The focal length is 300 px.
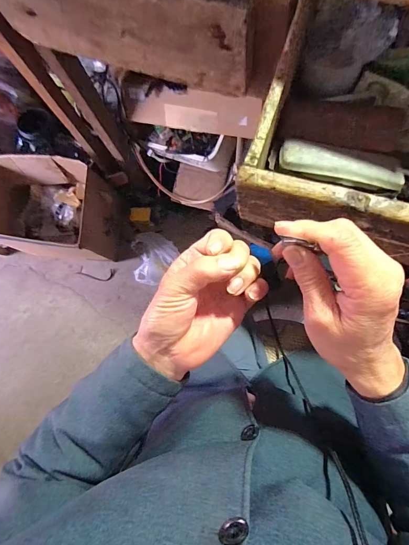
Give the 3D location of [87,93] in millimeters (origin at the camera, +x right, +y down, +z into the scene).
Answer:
(-264, -396, 740)

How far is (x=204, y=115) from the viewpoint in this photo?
0.730m

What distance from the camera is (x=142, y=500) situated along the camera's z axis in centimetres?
21.5

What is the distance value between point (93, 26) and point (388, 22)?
374 mm

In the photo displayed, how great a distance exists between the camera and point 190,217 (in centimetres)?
115.0

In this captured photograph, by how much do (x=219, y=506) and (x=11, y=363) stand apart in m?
1.093

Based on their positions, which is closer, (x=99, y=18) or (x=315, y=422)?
(x=315, y=422)

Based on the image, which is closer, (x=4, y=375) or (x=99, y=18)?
(x=99, y=18)

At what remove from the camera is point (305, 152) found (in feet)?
1.271

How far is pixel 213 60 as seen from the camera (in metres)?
0.441

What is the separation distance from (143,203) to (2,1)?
0.630m

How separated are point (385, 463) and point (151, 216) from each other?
1.008 meters

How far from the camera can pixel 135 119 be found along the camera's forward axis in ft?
2.726

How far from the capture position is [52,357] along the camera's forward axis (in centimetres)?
107.9

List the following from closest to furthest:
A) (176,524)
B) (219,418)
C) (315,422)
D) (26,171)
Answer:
(176,524) < (219,418) < (315,422) < (26,171)

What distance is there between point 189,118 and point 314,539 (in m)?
0.791

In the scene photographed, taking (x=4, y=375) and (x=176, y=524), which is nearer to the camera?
(x=176, y=524)

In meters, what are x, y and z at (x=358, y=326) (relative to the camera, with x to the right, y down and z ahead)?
(0.111, 0.041, 0.213)

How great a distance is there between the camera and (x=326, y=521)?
8.25 inches

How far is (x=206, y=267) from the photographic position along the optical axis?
0.787ft

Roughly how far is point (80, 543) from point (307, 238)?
260 millimetres

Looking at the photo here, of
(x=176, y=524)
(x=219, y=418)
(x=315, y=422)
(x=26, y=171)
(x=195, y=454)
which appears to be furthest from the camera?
(x=26, y=171)

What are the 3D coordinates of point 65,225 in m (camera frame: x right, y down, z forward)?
(-0.468, -0.146, 1.047)
